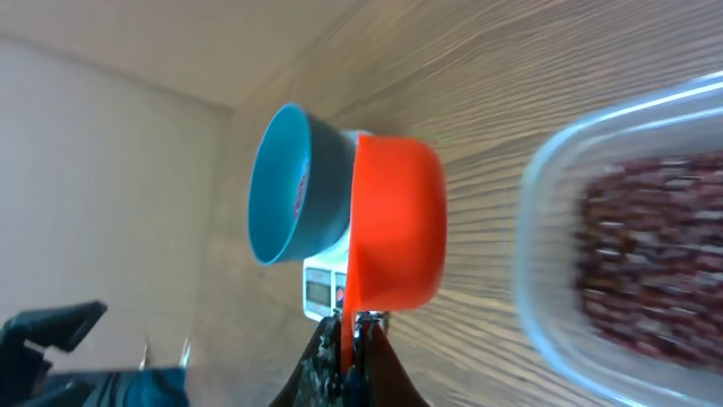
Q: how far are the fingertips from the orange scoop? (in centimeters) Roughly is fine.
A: 3
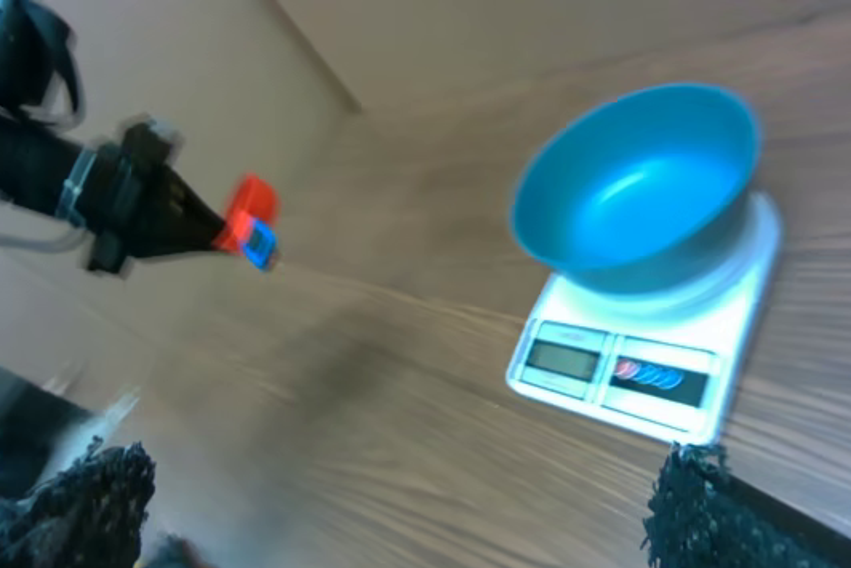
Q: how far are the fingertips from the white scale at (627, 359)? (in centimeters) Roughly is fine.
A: 31
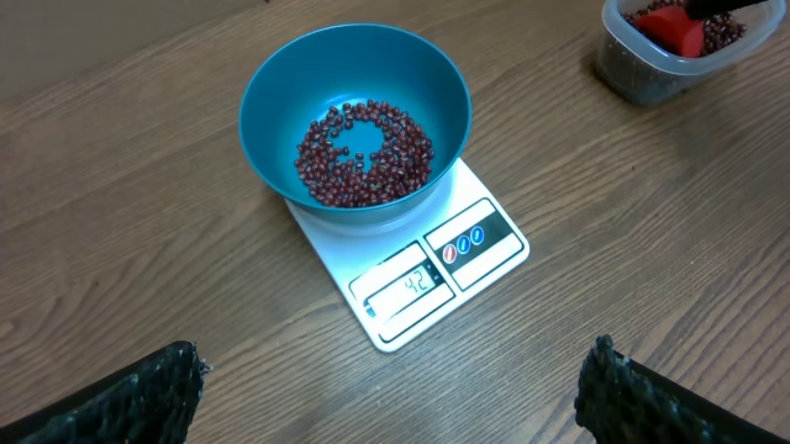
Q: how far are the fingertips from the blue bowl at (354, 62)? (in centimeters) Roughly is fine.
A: 31
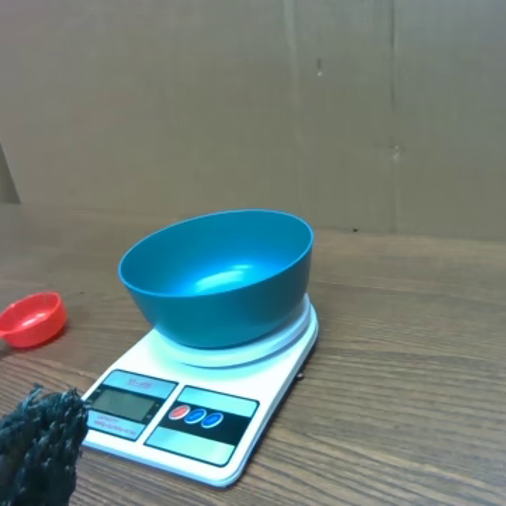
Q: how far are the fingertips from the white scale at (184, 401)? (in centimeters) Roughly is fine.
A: 28
